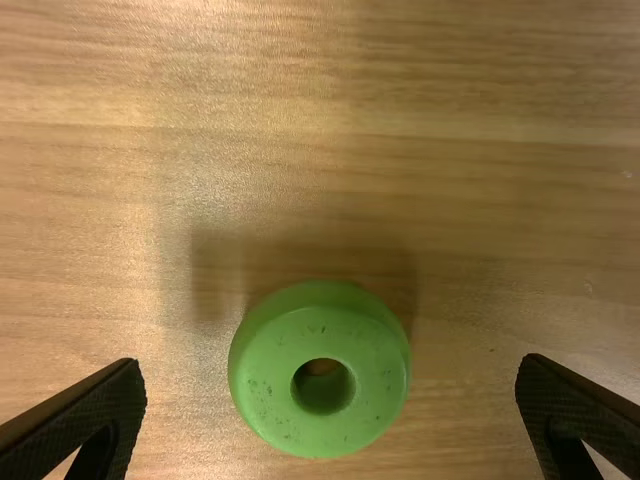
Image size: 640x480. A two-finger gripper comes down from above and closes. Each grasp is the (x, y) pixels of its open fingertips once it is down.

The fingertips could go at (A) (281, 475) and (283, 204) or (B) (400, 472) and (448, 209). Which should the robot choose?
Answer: A

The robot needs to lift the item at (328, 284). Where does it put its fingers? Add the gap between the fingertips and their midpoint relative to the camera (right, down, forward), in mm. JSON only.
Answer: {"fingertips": [[199, 365], [440, 339]], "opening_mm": 74, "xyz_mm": [-1, 35, 119]}

